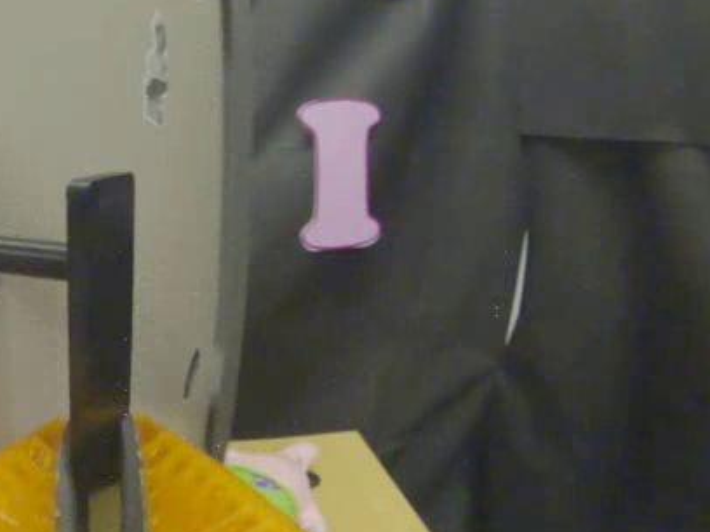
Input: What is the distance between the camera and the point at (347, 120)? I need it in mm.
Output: about 1037 mm
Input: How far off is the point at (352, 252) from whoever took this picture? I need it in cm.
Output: about 110.7 cm
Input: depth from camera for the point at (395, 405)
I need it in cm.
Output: about 124.8 cm
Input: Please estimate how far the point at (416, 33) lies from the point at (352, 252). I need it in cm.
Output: about 50.4 cm
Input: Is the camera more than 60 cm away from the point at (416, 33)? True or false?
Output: true
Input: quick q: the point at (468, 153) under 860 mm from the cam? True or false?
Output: false
